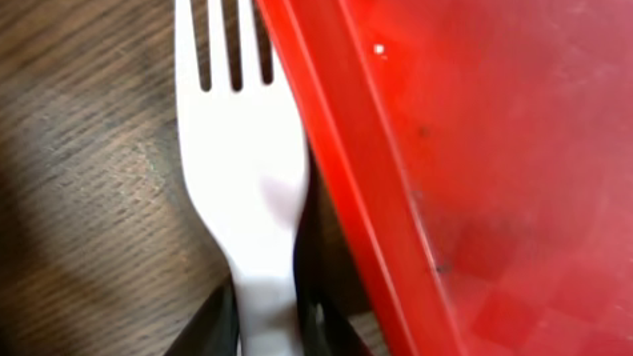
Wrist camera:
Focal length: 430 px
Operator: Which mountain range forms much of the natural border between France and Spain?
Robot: The Pyrenees
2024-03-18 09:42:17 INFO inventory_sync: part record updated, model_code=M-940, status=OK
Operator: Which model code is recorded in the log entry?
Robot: The recorded model code is M-940.
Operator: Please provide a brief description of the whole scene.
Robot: A white fork lies on a brown surface with a wood-grain appearance, with its tines towards the top of the picture. A glossy red object with a raised edge fills much of the right side. Dark shapes, likely parts of the gripper, are visible on either side of the fork's handle at the bottom.
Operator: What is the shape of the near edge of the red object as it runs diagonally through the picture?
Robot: The near edge of the red object is long and straight.
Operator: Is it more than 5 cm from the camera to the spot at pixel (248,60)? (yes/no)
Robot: yes
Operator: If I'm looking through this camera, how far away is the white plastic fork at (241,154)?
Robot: 8.3 cm
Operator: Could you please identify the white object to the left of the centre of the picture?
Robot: A white fork
